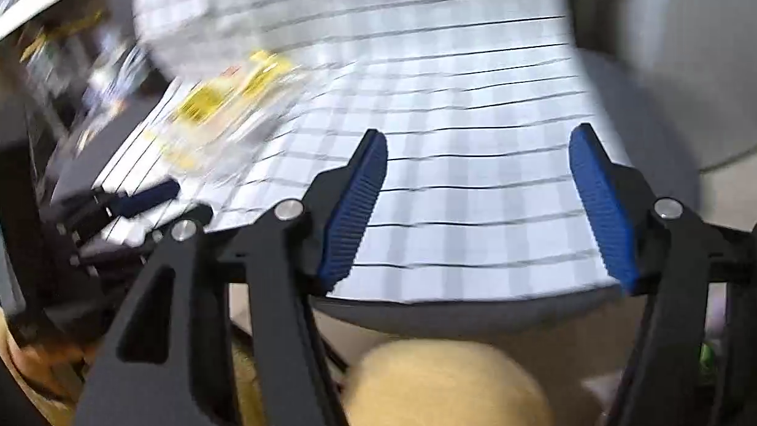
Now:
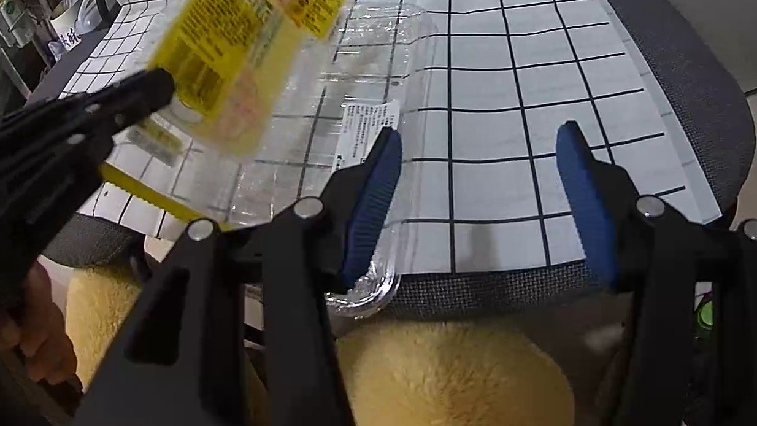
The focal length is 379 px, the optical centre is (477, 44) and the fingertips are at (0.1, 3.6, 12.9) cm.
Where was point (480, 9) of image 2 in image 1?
[484, 105]
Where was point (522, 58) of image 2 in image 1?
[515, 146]
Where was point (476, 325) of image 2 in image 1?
[462, 344]
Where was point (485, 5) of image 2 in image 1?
[489, 101]
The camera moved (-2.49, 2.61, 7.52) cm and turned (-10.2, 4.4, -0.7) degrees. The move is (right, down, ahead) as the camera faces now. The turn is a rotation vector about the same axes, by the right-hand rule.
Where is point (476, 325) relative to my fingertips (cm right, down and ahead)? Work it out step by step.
Match in image 1: (462, 344)
Lens distortion: too large to triangulate
Depth ≈ 16.7 cm
Right of the camera ≈ 0.0 cm
Down from the camera ≈ 15.5 cm
From the fingertips = (right, down, depth) − fingertips = (0.0, 15.5, 16.7) − (0.1, 3.6, 12.9) = (-0.1, 11.9, 3.8) cm
Would the fingertips close on that exact spot? no
